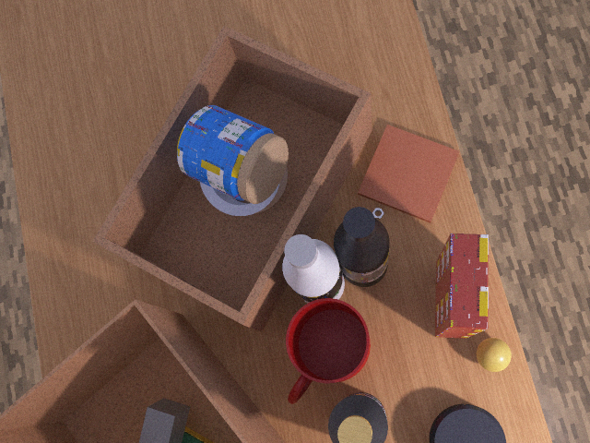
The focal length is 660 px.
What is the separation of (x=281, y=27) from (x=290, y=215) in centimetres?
27.3

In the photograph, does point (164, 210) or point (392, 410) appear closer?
point (392, 410)

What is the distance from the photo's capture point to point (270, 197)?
80.8 centimetres

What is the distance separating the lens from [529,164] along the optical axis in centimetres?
167.1

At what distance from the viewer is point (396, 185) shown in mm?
841

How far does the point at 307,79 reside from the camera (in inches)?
31.17

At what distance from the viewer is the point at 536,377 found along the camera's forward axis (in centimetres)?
155.2

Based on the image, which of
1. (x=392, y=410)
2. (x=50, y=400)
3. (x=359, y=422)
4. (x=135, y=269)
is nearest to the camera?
(x=359, y=422)

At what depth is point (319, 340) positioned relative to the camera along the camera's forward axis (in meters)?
0.81

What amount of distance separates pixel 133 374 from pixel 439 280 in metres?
0.40

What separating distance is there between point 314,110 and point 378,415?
1.378 feet

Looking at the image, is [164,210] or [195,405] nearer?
[195,405]

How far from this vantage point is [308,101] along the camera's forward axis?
864mm

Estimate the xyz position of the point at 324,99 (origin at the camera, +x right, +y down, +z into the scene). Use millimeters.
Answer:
(38, -153, 822)

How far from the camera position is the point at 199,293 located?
0.73 metres

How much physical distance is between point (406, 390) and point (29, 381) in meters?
1.24

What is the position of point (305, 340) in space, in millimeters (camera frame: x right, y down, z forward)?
(13, 147, 816)
